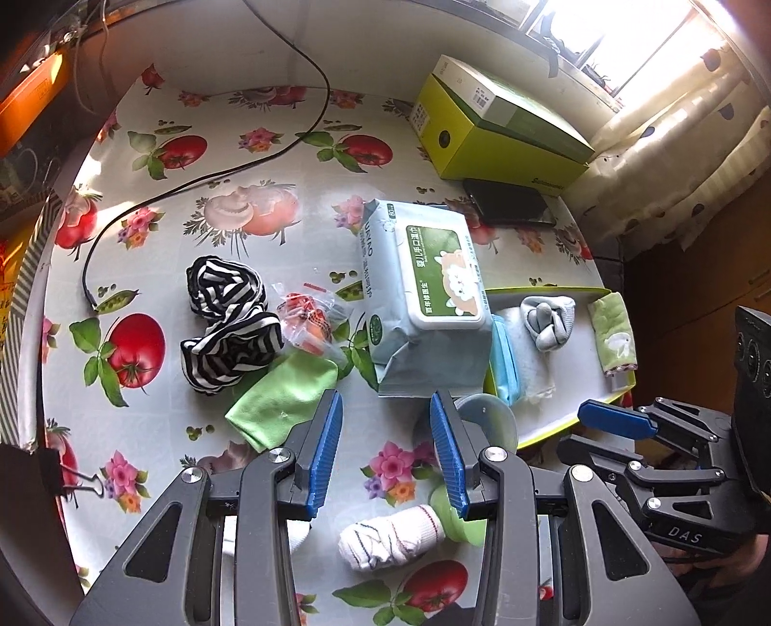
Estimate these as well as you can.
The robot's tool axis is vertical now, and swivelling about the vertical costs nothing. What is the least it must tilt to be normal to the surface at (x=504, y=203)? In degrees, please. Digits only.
1
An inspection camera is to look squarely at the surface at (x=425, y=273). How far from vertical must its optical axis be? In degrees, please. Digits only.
5
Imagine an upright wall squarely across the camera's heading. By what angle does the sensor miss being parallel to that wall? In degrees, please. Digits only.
63
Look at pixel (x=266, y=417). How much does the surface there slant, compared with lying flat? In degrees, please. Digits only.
23
